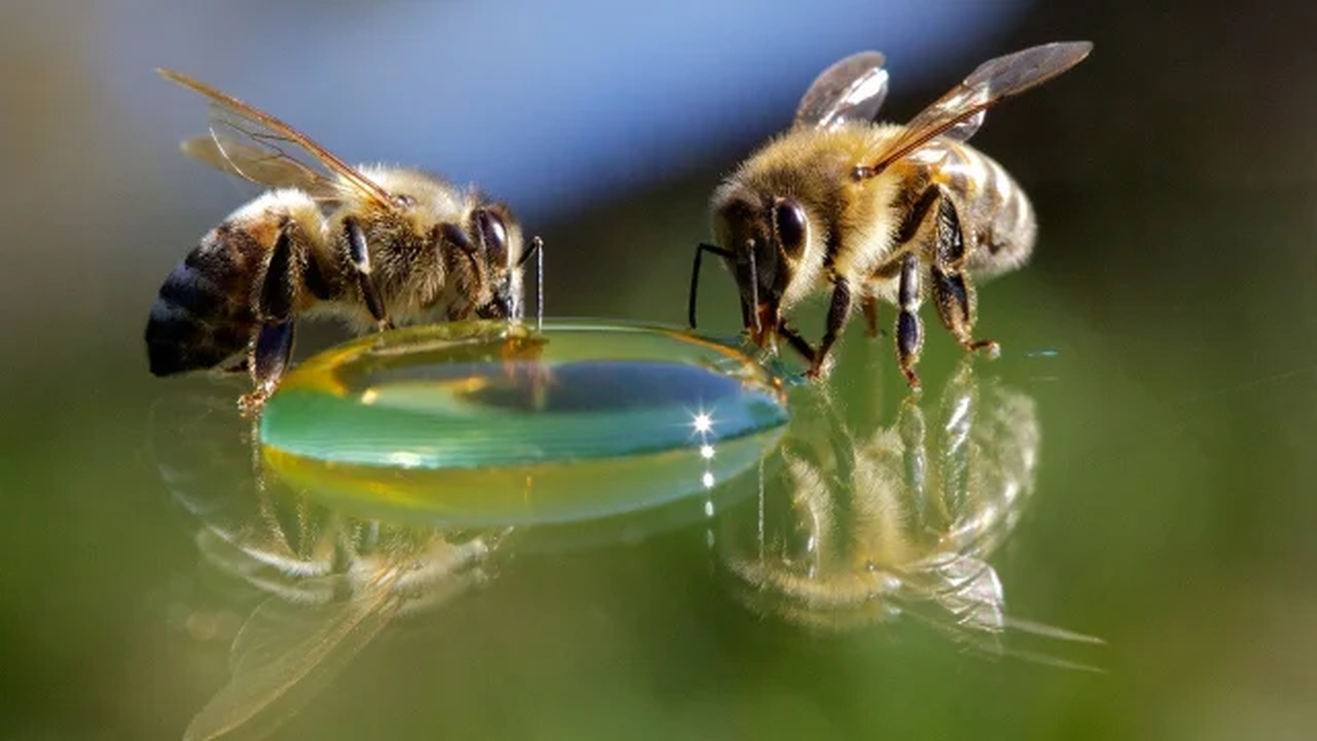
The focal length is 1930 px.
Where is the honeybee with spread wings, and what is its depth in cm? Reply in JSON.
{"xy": [879, 206], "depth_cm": 6.6}
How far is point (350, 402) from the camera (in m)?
0.052
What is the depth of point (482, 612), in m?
0.044
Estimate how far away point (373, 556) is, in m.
0.046
